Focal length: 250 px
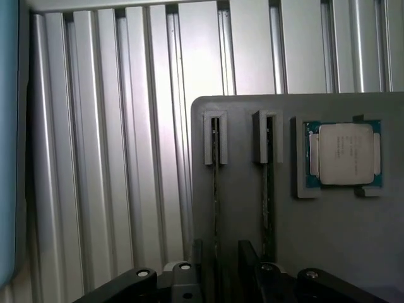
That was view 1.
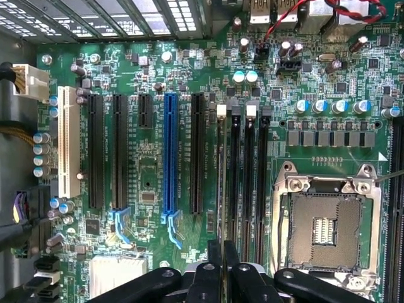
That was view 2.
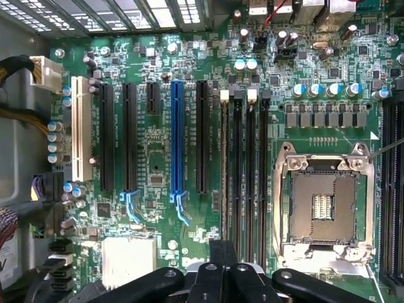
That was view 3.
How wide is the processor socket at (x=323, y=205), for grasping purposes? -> About 78mm.
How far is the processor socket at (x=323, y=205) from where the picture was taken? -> About 198mm.
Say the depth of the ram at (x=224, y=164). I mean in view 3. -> About 203mm.
